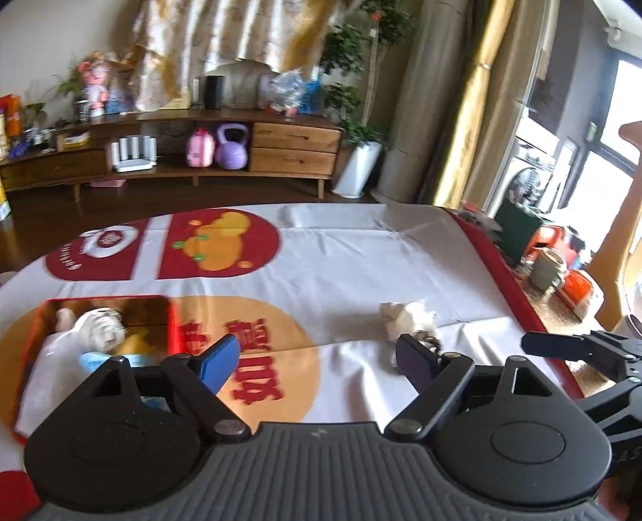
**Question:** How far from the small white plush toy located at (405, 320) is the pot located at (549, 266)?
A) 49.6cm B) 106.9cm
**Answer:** A

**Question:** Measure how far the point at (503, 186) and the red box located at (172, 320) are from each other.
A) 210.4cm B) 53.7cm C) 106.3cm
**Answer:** A

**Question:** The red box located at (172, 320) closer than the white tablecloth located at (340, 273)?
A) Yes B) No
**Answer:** A

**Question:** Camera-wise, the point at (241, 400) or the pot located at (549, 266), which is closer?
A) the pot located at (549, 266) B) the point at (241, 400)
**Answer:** B

